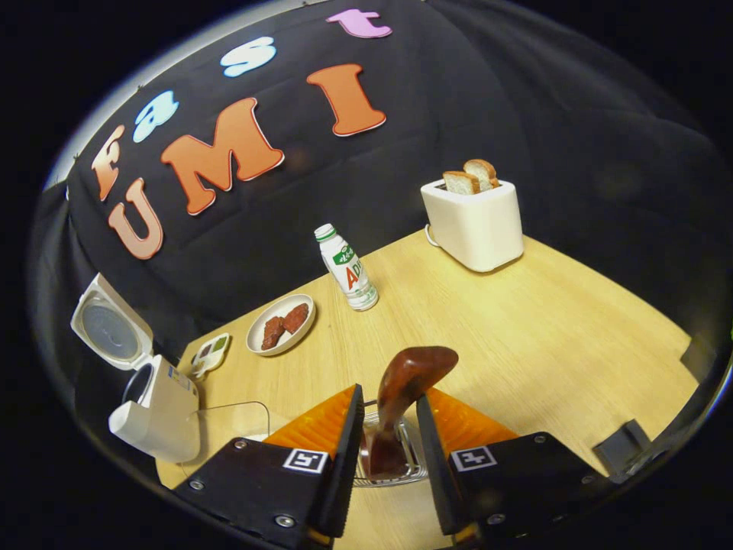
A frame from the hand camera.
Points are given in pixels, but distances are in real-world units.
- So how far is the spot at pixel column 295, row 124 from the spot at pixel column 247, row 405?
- 79.3 cm
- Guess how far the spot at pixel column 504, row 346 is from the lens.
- 27.6 cm
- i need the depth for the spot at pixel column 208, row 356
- 59.5 cm
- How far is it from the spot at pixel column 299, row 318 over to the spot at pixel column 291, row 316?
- 3.6 cm
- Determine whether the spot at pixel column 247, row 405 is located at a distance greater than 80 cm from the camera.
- no
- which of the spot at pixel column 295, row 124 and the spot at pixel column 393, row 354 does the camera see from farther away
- the spot at pixel column 295, row 124
